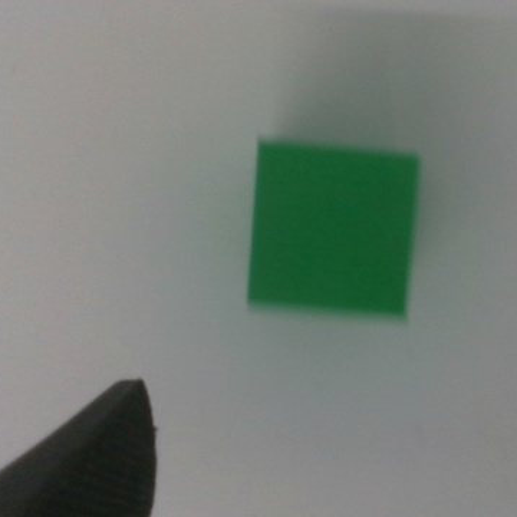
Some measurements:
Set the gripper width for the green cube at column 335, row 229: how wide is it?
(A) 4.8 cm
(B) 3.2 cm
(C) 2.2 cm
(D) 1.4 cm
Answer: A
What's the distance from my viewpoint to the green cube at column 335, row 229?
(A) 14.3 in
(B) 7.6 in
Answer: B
